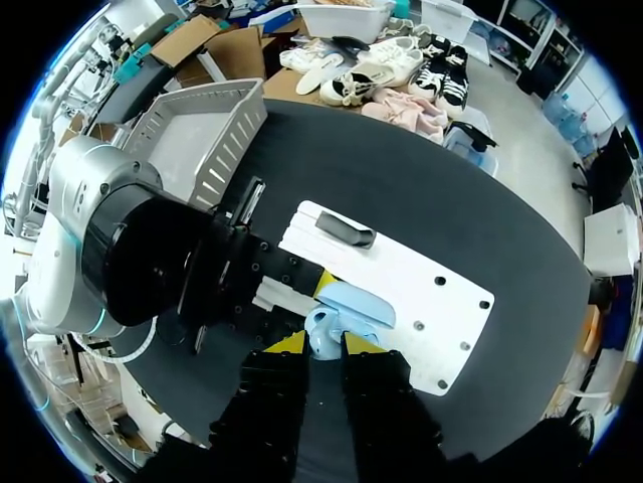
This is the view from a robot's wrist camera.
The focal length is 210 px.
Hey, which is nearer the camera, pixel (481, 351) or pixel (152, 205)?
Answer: Pixel (152, 205).
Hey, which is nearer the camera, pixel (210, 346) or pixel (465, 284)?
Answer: Pixel (465, 284).
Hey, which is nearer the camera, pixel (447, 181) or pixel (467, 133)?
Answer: Pixel (447, 181).
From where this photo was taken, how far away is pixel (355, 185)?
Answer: 271 mm.
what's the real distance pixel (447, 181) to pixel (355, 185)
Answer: 137 mm.
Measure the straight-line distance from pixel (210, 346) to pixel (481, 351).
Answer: 406 mm.
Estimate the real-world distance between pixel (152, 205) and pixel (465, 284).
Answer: 309 mm.
